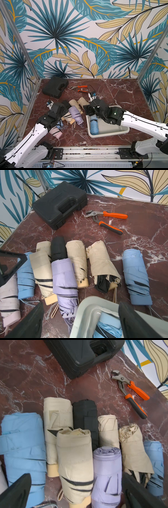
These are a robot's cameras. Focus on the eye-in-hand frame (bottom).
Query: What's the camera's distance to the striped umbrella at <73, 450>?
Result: 152 millimetres.
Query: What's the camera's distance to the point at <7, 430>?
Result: 152 millimetres.
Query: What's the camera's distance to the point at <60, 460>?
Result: 161 millimetres.
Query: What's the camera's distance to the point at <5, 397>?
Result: 190 millimetres.
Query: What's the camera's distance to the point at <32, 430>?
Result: 168 millimetres.
